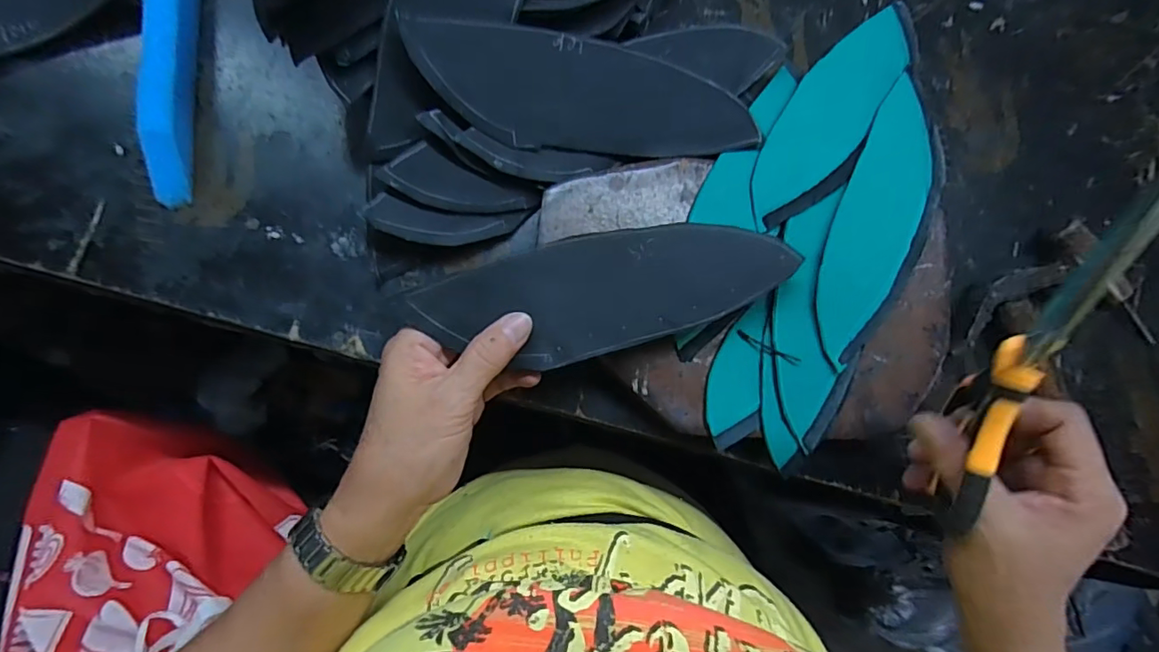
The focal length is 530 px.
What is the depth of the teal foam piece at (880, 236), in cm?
35.0
